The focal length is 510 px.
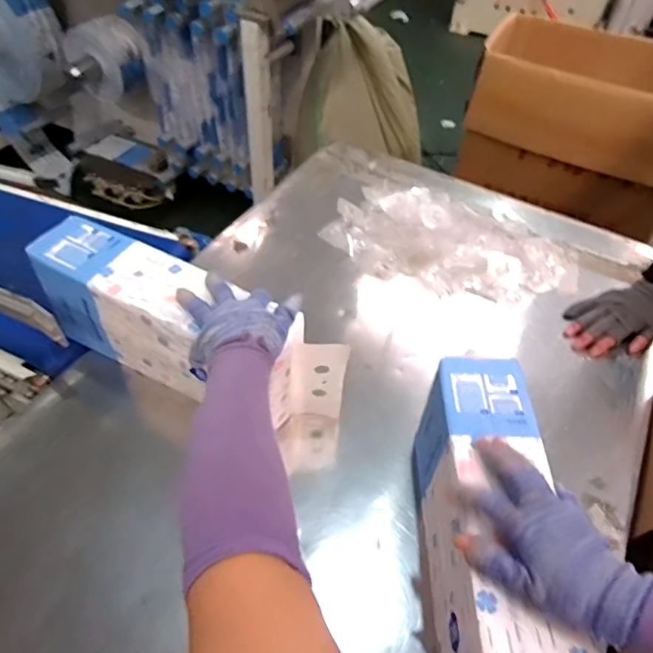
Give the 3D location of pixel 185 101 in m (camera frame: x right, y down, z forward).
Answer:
(-0.468, -0.744, 1.690)

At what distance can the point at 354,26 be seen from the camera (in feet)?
5.205

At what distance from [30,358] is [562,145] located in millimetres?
1172

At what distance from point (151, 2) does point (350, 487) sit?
57.95 inches

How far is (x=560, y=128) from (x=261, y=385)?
1.078 metres

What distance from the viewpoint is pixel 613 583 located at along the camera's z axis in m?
0.362

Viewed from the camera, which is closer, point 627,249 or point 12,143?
point 627,249

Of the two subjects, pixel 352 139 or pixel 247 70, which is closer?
pixel 247 70

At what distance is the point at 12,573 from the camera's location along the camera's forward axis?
1.881 feet

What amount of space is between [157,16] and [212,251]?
1016mm

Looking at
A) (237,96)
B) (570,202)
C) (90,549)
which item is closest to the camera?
(90,549)

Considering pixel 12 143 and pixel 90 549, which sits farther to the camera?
pixel 12 143

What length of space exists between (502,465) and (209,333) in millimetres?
306

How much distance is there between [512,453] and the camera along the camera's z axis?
46.5cm

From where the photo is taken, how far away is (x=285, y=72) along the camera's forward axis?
1.614 m

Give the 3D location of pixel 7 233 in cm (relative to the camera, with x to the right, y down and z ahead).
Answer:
(-64.9, -19.0, 104.0)

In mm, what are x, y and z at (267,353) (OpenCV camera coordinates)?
(-54, 25, 466)

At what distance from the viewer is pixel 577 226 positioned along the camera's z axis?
949 millimetres

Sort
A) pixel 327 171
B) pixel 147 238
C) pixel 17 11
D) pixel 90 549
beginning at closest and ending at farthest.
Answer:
pixel 90 549
pixel 147 238
pixel 327 171
pixel 17 11

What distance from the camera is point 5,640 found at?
1.741 ft

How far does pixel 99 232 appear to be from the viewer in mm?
634

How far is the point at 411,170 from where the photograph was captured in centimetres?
104.5

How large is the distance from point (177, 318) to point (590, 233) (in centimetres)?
77.0
